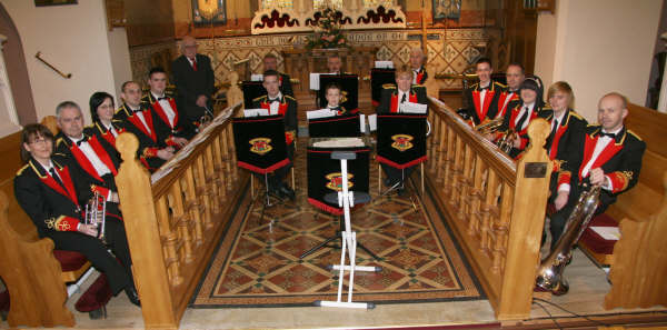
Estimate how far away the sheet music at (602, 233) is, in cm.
353.3
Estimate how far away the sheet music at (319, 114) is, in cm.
517.6
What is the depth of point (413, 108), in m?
5.141
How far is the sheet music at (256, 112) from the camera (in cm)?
520.3
